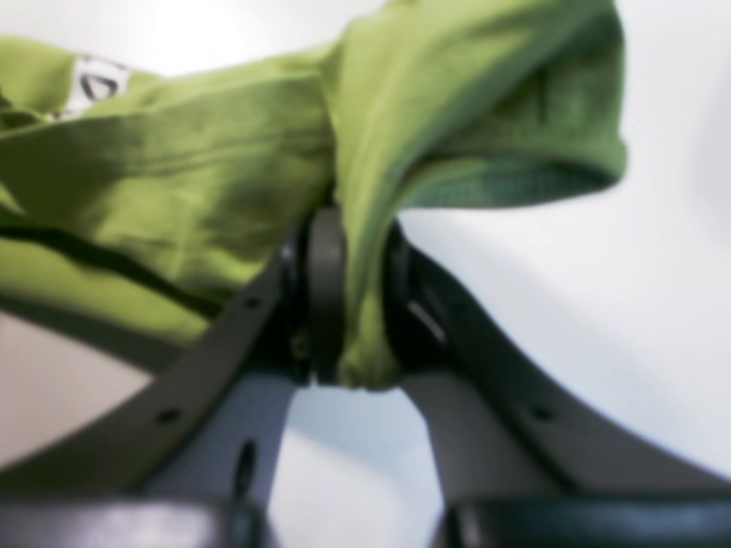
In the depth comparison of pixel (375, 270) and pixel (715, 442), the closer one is pixel (375, 270).
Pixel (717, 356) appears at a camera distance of 179 mm.
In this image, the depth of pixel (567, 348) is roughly 178 mm.
